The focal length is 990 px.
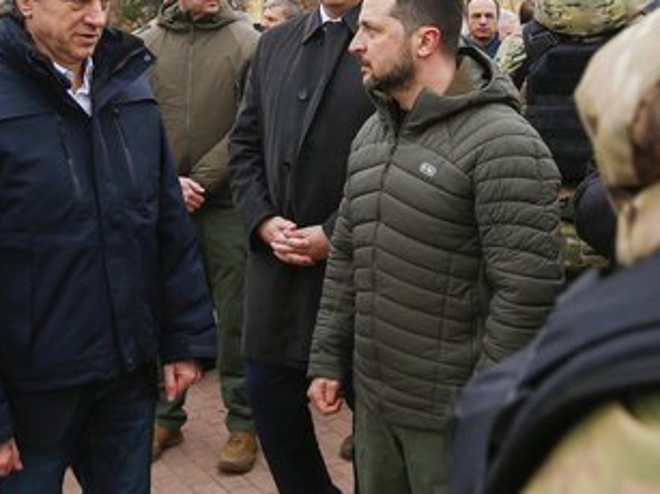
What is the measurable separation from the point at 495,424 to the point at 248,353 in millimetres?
3039

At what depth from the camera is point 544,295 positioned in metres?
2.61

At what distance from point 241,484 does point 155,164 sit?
2.14 metres

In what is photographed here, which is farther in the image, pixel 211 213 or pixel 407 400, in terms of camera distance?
pixel 211 213

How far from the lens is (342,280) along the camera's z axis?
10.1ft

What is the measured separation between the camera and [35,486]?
2.73 metres

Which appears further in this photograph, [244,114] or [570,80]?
[244,114]

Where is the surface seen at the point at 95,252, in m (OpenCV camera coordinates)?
(-0.66, 0.02, 2.75)

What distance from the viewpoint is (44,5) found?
273 cm

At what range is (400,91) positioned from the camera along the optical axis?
2.86 meters

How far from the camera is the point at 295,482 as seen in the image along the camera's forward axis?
386cm

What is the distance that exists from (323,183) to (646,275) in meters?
2.92

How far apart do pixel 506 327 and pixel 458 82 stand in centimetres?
76

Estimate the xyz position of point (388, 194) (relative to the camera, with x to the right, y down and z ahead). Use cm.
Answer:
(16, -15, 279)

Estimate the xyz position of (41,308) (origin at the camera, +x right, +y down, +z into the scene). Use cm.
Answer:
(-80, 17, 268)

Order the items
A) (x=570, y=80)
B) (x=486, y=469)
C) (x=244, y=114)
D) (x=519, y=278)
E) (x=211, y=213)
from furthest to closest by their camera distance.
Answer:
(x=211, y=213) > (x=244, y=114) > (x=570, y=80) > (x=519, y=278) > (x=486, y=469)

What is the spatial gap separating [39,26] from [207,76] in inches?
81.3

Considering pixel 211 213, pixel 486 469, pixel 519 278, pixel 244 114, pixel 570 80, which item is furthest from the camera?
pixel 211 213

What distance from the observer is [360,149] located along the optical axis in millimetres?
2985

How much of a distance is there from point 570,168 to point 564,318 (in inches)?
99.0

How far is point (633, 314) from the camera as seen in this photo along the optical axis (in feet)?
2.30

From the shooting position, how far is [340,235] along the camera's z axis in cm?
305

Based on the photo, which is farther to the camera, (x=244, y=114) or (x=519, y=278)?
(x=244, y=114)
